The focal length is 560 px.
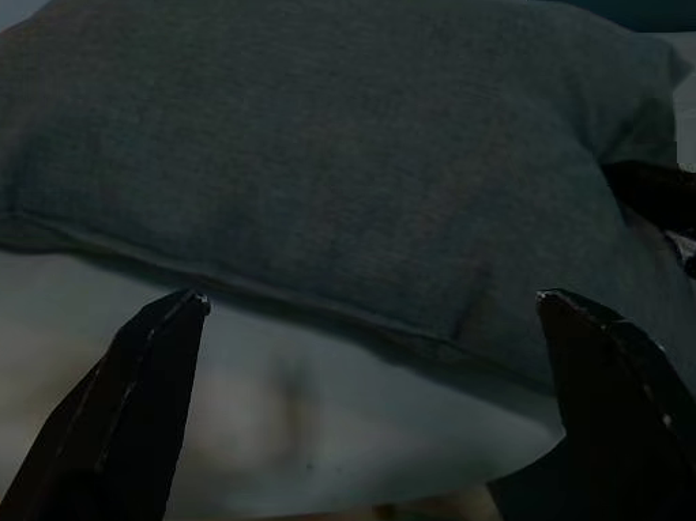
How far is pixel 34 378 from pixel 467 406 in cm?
18.6

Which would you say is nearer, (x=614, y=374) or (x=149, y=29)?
(x=614, y=374)

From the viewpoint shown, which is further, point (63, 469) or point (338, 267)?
point (338, 267)

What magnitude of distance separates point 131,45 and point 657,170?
0.750 ft

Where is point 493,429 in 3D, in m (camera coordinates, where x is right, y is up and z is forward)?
(0.067, -0.077, 0.258)

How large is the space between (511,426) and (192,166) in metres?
0.182

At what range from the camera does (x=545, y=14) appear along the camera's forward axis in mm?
261

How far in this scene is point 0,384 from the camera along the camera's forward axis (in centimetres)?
22.4

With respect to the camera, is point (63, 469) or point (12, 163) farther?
point (12, 163)

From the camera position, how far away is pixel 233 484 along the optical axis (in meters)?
0.233

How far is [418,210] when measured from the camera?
0.200 m

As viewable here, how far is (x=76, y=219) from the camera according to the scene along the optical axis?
0.677 ft

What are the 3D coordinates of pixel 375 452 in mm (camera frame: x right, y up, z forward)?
(12, -85, 247)

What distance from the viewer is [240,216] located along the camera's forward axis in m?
0.198

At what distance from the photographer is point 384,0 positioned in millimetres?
249

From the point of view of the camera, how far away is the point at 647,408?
7.7 centimetres

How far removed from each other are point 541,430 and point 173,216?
19.2 cm

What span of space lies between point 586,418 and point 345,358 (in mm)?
162

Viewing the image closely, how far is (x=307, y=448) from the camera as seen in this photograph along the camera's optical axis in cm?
24.0

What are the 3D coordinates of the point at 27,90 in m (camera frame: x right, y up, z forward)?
(-0.124, 0.066, 0.209)

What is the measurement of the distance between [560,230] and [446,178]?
4.6 centimetres
